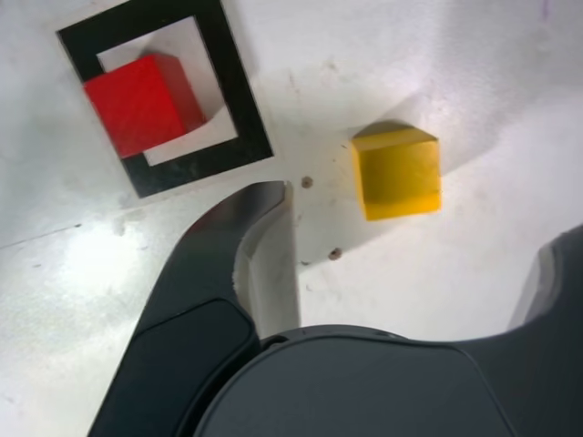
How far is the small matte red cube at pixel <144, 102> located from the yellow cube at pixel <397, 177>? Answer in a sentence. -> The yellow cube at pixel <397, 177> lies at a distance from the small matte red cube at pixel <144, 102> of about 13.3 cm.
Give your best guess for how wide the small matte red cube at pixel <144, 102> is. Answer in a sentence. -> The real-world width of the small matte red cube at pixel <144, 102> is close to 5.1 cm.
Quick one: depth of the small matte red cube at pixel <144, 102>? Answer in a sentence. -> In this image, the depth of the small matte red cube at pixel <144, 102> is roughly 17.5 cm.
